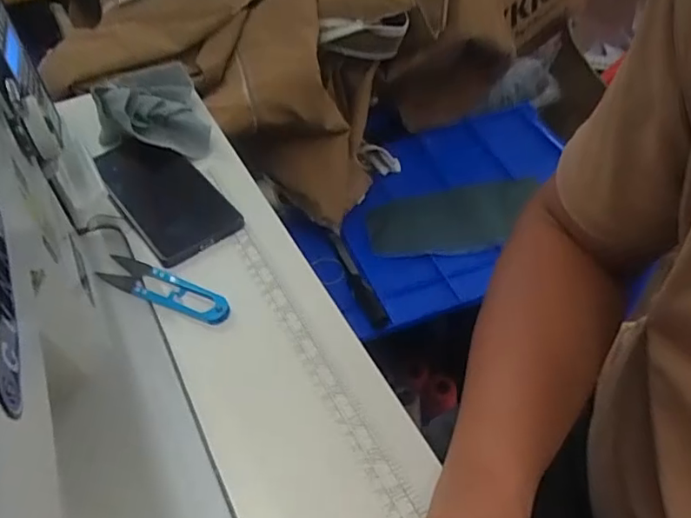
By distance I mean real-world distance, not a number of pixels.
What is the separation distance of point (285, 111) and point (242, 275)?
0.807 feet

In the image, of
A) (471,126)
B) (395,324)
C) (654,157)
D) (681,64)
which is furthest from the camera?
(471,126)

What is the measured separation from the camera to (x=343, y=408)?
372 mm

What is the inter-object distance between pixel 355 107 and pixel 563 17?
1.894ft

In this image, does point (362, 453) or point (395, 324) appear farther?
point (395, 324)

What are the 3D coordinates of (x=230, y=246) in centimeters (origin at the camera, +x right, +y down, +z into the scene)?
(-9.4, -1.0, 47.2)

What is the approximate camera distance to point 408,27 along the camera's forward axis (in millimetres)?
737

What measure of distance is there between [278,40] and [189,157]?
0.221 meters

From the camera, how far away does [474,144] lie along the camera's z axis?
1013 millimetres

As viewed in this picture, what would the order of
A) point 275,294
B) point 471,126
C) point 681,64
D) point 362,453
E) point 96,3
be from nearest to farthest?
point 681,64 → point 362,453 → point 275,294 → point 96,3 → point 471,126

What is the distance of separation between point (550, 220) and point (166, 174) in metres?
0.329

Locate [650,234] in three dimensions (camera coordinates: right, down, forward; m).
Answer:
(0.176, -0.014, 0.330)

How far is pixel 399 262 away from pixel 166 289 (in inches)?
16.90

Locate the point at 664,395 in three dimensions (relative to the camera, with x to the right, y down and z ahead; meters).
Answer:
(0.193, 0.083, 0.346)

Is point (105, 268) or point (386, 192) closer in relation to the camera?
point (105, 268)

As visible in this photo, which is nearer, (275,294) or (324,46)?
(275,294)

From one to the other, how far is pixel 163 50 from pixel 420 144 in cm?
41.1

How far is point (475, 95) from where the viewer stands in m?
1.053

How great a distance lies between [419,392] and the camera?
107.3cm

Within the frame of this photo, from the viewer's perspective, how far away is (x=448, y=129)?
956 mm

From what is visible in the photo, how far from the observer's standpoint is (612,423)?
1.284 feet

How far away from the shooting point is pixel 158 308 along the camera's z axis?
0.433 m

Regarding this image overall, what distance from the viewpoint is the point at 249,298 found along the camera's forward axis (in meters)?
0.436
